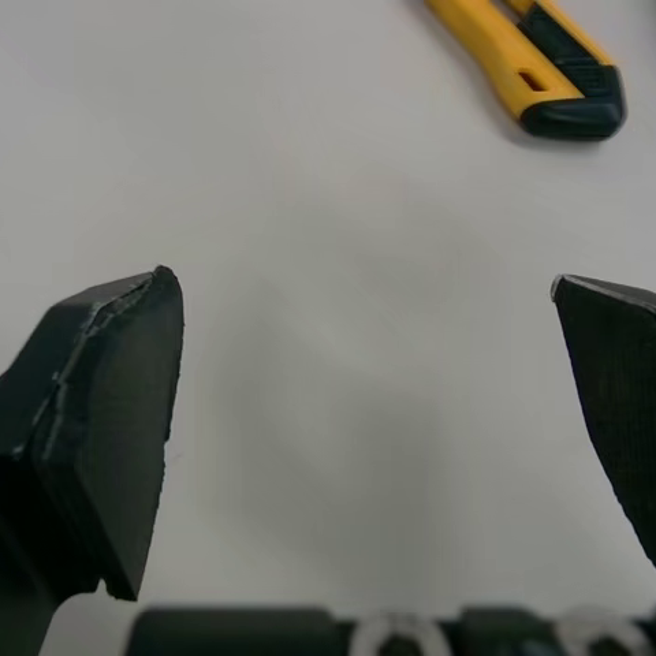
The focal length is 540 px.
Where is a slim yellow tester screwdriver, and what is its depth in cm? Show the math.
Location: (552, 75)
Opposite edges: (493, 87), (574, 26)
Size in the image = sqrt((574 - 493)^2 + (87 - 26)^2) = 101 px
Actual size: about 3.7 cm
Distance from the camera = focal length * actual size / size in the image = 540 * 3.7 / 101 = 19.8 cm
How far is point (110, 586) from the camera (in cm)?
6.5
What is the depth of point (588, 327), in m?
0.087
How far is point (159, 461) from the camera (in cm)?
8.0
